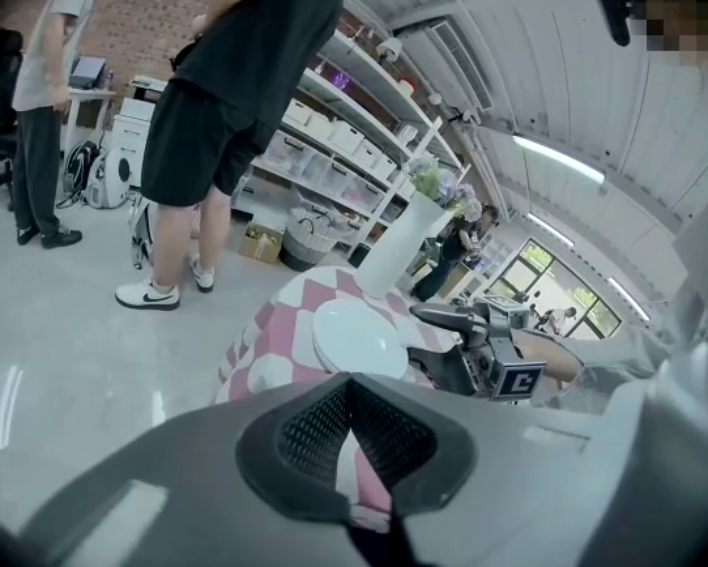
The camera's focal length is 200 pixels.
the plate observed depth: 0.29 meters
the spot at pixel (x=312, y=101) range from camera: 1.56 meters
